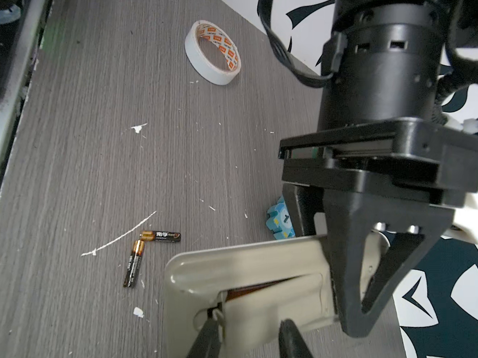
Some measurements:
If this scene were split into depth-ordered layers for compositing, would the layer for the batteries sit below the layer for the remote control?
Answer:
yes
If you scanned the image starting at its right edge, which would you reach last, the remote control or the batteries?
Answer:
the batteries
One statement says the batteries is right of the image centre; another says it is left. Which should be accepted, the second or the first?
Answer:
the second
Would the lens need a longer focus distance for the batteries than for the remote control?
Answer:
yes
